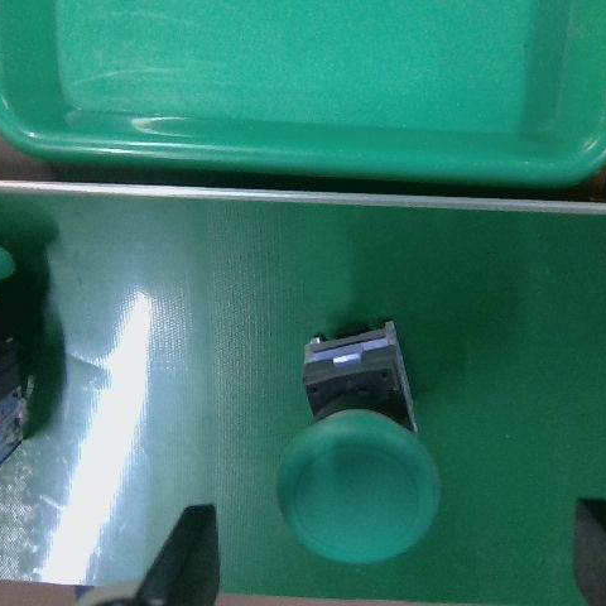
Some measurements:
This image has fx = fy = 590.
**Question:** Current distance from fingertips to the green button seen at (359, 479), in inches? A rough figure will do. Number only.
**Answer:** 1

